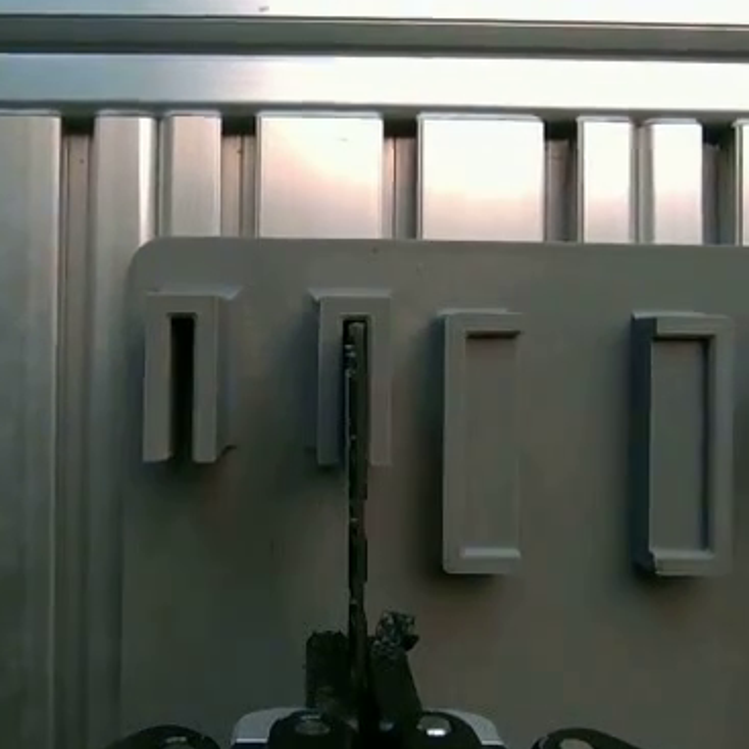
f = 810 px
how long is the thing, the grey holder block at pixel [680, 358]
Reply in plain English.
Tip to tip, the grey holder block at pixel [680, 358] measures about 5.8 cm.
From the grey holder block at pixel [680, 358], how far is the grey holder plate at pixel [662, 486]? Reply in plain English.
The distance separating the grey holder block at pixel [680, 358] and the grey holder plate at pixel [662, 486] is roughly 3.0 cm.
